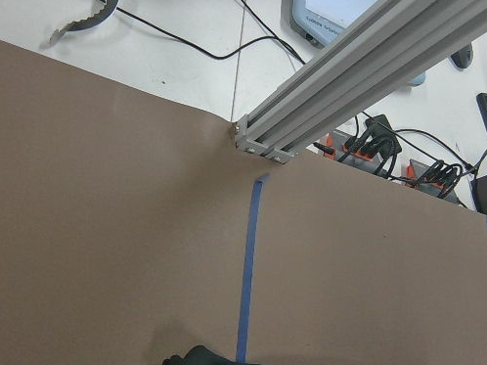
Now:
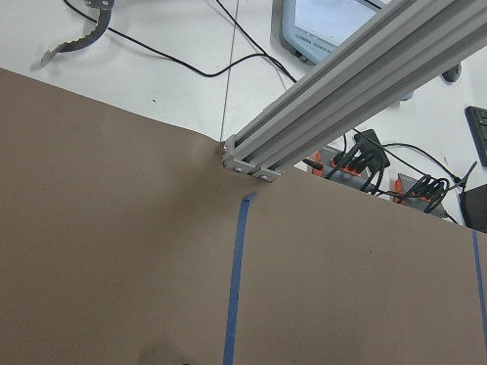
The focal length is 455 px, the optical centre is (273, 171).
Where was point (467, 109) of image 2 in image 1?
[479, 95]
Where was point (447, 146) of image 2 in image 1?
[459, 132]
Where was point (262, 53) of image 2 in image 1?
[272, 35]
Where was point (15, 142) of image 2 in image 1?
[24, 119]
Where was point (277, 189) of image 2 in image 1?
[290, 171]
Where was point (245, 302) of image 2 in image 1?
[259, 285]
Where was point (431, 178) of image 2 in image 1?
[444, 164]
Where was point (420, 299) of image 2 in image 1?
[434, 285]
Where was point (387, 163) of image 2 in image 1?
[399, 149]
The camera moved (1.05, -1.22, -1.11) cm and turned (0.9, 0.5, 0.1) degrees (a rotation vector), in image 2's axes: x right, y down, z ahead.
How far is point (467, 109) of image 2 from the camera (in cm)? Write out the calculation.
Same point in image 1: (479, 95)
Lens distortion: small
Without the rotation = (479, 95) rotated by (-0.9, -0.5, -0.1) degrees = (474, 102)
Parallax in x = 474 − 467 = 7 px, too small to triangulate
Estimated depth ≈ 102.3 cm
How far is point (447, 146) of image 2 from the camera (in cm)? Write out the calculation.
Same point in image 1: (459, 132)
Lens distortion: small
Without the rotation = (459, 132) rotated by (-0.9, -0.5, -0.1) degrees = (454, 139)
Parallax in x = 454 − 447 = 7 px, too small to triangulate
Estimated depth ≈ 93.8 cm
